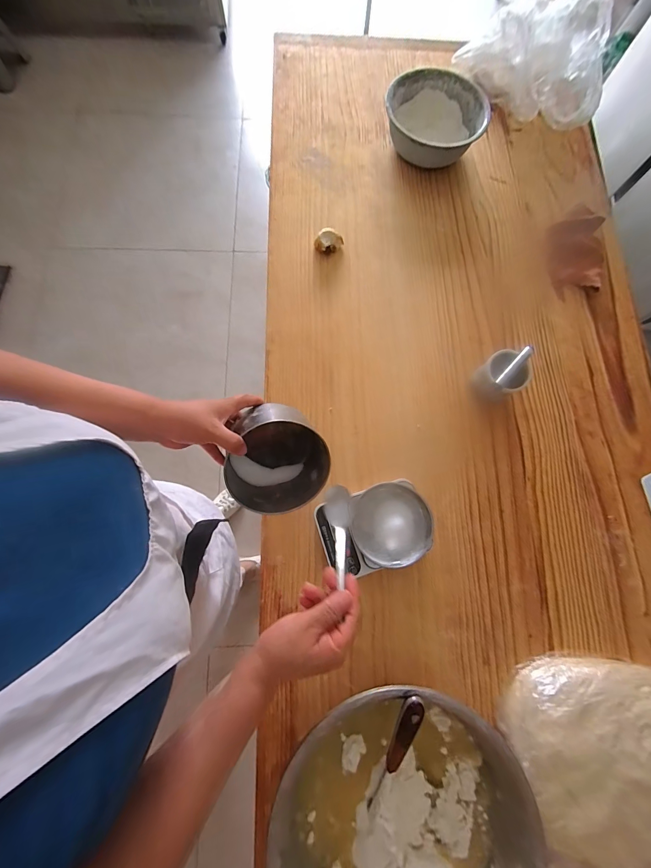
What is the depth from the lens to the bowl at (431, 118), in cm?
76.1
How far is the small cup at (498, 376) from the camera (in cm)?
61.2
